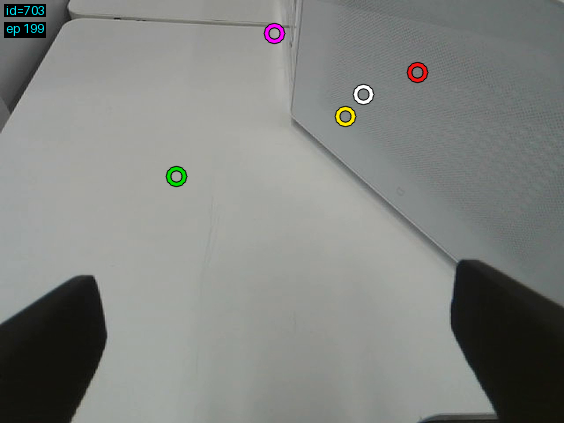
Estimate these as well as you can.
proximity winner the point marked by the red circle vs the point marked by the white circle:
the point marked by the red circle
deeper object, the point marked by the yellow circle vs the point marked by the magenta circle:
the point marked by the magenta circle
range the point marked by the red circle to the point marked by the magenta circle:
38 cm
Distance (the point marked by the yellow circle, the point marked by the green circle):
19 cm
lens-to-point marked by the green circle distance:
48 cm
